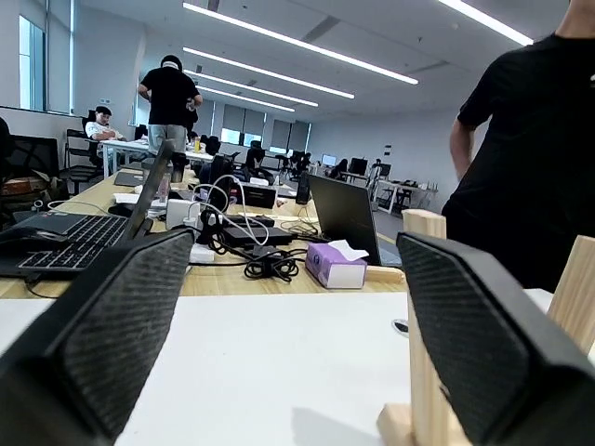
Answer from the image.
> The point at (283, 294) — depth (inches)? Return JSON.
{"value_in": 21.8}
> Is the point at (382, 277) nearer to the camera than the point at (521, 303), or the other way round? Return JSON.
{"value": "point at (521, 303)"}
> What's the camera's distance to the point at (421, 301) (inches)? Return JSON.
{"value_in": 3.2}
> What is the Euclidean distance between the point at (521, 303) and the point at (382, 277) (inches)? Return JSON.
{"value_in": 25.9}
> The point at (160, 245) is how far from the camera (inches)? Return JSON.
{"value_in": 3.0}
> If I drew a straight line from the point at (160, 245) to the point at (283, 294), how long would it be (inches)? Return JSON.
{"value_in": 19.3}
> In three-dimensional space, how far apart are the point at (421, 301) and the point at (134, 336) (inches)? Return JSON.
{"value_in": 3.0}
